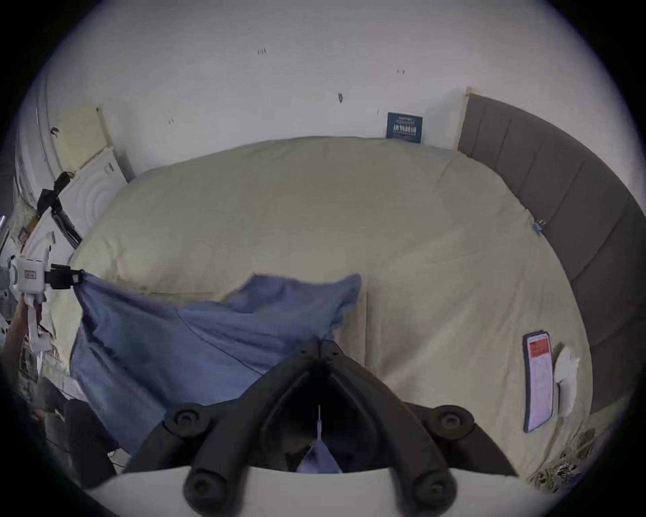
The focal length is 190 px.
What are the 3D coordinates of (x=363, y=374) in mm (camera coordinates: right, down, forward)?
(17, 49, 70)

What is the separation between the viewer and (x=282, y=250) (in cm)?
30.6

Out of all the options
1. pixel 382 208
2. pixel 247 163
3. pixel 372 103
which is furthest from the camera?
pixel 372 103

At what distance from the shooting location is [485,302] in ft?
0.70

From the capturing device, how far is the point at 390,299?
241 millimetres

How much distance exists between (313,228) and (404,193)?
22.6 cm

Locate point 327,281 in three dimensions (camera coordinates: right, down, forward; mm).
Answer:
(6, 32, 264)

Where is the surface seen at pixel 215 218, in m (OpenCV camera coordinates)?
(-0.240, -0.089, 0.379)

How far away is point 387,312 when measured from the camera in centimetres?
23.0

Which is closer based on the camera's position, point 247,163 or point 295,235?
point 295,235

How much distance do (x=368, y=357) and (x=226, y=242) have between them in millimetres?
304

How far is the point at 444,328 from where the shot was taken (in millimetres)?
206

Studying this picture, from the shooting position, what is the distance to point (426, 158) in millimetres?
547

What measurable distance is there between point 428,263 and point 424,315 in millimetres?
87

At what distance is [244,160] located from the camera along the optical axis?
0.61 metres

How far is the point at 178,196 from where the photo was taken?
48.9 centimetres

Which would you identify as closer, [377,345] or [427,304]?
[377,345]

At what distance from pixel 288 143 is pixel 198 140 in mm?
601

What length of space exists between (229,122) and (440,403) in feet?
4.00

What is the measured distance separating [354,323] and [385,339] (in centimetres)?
4.3

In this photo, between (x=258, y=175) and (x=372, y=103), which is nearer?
(x=258, y=175)

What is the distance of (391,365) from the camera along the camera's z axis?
7.52 inches

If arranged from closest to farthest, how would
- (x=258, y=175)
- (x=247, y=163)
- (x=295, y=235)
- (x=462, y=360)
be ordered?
(x=462, y=360)
(x=295, y=235)
(x=258, y=175)
(x=247, y=163)
